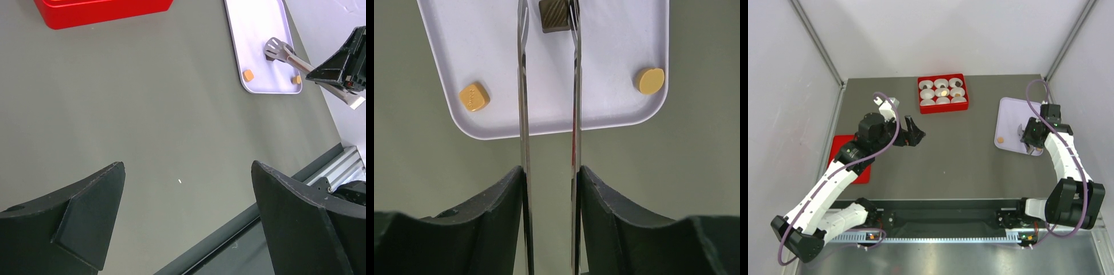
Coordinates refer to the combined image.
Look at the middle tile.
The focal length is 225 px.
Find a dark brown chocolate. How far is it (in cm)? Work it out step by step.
Pixel: (554, 17)
Edge pixels: (540, 17), (568, 14)
Apparent size = sqrt((568 - 540)^2 + (17 - 14)^2) = 28 px
Real size ≈ 2.4 cm
Depth = focal length * real size / apparent size = 225 * 2.4 / 28 = 19.3 cm
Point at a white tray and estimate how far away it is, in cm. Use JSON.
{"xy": [615, 58], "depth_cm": 21.3}
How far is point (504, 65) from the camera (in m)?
0.229
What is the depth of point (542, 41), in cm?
21.7
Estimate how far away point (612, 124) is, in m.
0.226
